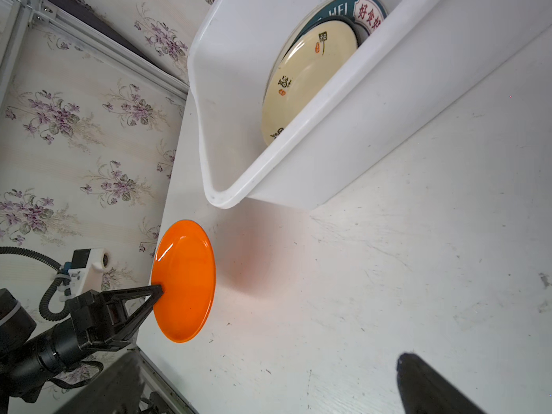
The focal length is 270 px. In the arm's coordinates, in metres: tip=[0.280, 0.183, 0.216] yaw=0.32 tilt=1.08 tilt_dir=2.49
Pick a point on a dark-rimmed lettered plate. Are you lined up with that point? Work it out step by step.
Dark-rimmed lettered plate: pixel (368, 12)
Spot straight below the gripper: (438, 337)
Offset right in the image ~ 0.015 m, after correcting for the viewing angle (in raw pixels, the point is left of the landing spot)
Offset up in the image ~ 0.299 m
Image right, in the arm's axes = (cos(yaw), sin(yaw)) = (cos(0.32), sin(0.32)) = (0.949, 0.315)
Image up, in the arm's axes = (-sin(yaw), cos(yaw)) = (-0.315, 0.949)
Move = offset right * image right + offset up * image up = 0.015 * (0.949, 0.315) + 0.299 * (-0.315, 0.949) = (-0.080, 0.288) m
New position = tip + move = (0.280, 0.183) + (-0.080, 0.288) = (0.200, 0.471) m
Distance to move = sqrt((-0.080)**2 + 0.288**2) = 0.299 m
Lined up (within 0.02 m)? 0.299 >= 0.02, so no
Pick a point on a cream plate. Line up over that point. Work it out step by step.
Cream plate: pixel (305, 78)
Spot straight below the gripper: (438, 337)
Offset right in the image ~ -0.080 m
Offset up in the image ~ 0.293 m
Image right, in the arm's axes = (cos(yaw), sin(yaw)) = (cos(0.32), sin(0.32)) = (0.949, 0.315)
Image up, in the arm's axes = (-sin(yaw), cos(yaw)) = (-0.315, 0.949)
Move = offset right * image right + offset up * image up = -0.080 * (0.949, 0.315) + 0.293 * (-0.315, 0.949) = (-0.168, 0.253) m
New position = tip + move = (0.280, 0.183) + (-0.168, 0.253) = (0.112, 0.436) m
Distance to move = sqrt((-0.168)**2 + 0.253**2) = 0.304 m
Lined up before moving (within 0.02 m)? 0.304 >= 0.02, so no
